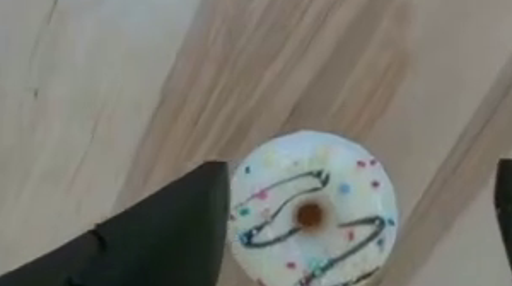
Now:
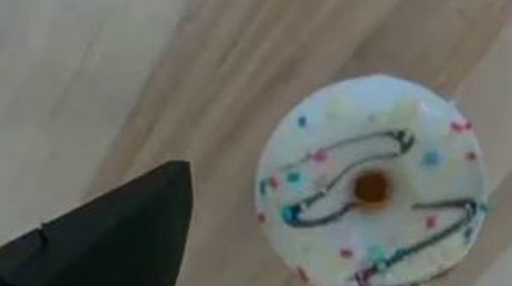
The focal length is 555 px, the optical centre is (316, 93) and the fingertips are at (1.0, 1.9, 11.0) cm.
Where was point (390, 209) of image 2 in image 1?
[324, 229]
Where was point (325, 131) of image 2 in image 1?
[263, 176]
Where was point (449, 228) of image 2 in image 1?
[365, 240]
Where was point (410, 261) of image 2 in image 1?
[339, 267]
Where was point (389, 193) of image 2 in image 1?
[323, 217]
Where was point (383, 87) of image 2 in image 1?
[304, 140]
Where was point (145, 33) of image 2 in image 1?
[133, 114]
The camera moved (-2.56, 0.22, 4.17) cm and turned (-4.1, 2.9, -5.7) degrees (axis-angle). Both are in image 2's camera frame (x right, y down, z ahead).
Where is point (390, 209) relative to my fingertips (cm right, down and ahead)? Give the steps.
In image 1: (324, 229)
Lens distortion: small
Without the rotation = (324, 229) rotated by (4.1, -2.9, 5.7) degrees = (285, 186)
Shift in x = 285 - 390 = -105 px
Pixels from centre = 285 - 316 = -31 px
Depth = (focal length * move right - pixels from centre * move ahead) / shift = (555 * (-2.56) - (-31) * 4.17) / (-105) = (-1420.8 - (-129.27)) / (-105) = -1291.53 / (-105) = 12.3 cm
Right of the camera = (x - centre x) * depth / focal length = (390 - 316) * 12.3 / 555 = 1.6 cm
Down from the camera = (y - centre y) * depth / focal length = (209 - 93) * 12.3 / 555 = 2.6 cm
From the fingertips = (right, down, depth) - fingertips = (1.6, 2.6, 12.3) - (1.0, 1.9, 11.0) = (0.6, 0.7, 1.3) cm
If I closed now, would that point be between the fingertips? maybe
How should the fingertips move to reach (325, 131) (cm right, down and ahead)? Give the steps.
In image 1: (263, 176)
Lens distortion: small
Without the rotation = (263, 176) rotated by (4.1, -2.9, 5.7) degrees = (229, 129)
Shift in x = 229 - 325 = -96 px
Pixels from centre = 229 - 316 = -87 px
Depth = (focal length * move right - pixels from centre * move ahead) / shift = (555 * (-2.56) - (-87) * 4.17) / (-96) = (-1420.8 - (-362.79)) / (-96) = -1058.01 / (-96) = 11.0 cm
Right of the camera = (x - centre x) * depth / focal length = (325 - 316) * 11.0 / 555 = 0.2 cm
Down from the camera = (y - centre y) * depth / focal length = (131 - 93) * 11.0 / 555 = 0.8 cm
From the fingertips = (right, down, depth) - fingertips = (0.2, 0.8, 11.0) - (1.0, 1.9, 11.0) = (-0.8, -1.1, 0.0) cm
If I closed now, would that point be between the fingertips? maybe
